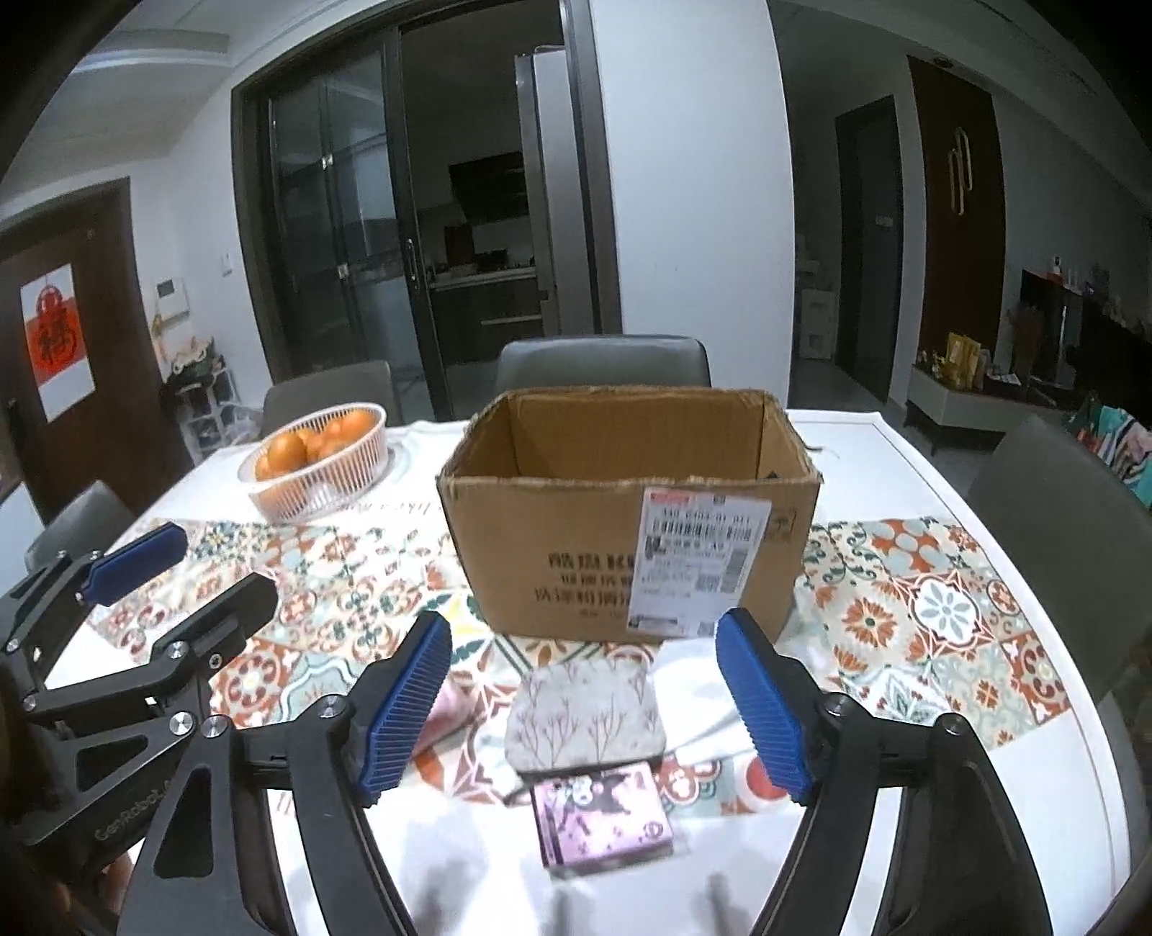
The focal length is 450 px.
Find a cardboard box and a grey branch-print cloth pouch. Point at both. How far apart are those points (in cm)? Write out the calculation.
Cardboard box: at (541, 485), depth ≈ 24.7 cm
Grey branch-print cloth pouch: at (577, 713), depth ≈ 26.2 cm
Gap in the image plane ≈ 14.7 cm
Depth gap = 26.2 - 24.7 = 1.5 cm
Distance = sqrt(gap in the image plane^2 + depth gap^2) = sqrt(14.7^2 + 1.5^2) = 14.8 cm
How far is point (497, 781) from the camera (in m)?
0.237
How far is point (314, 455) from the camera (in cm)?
57.0
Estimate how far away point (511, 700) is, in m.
0.290
